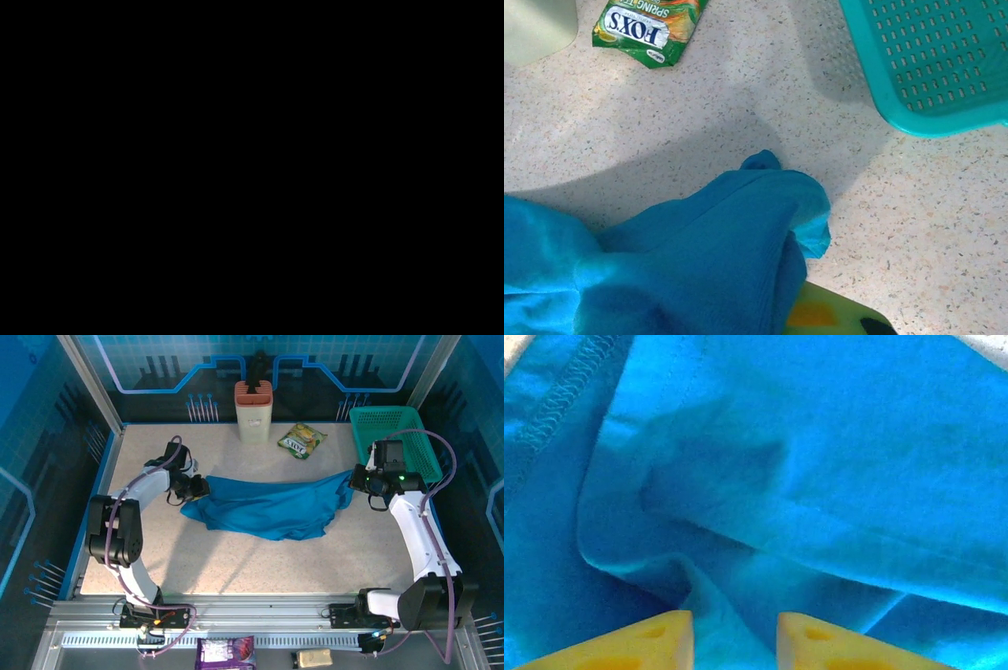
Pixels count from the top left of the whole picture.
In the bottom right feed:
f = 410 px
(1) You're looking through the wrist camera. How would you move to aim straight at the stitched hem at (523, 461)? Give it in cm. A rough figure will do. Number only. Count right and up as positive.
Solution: (-6, 2)
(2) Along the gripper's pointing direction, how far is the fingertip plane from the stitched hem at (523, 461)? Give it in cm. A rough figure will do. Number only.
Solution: 4
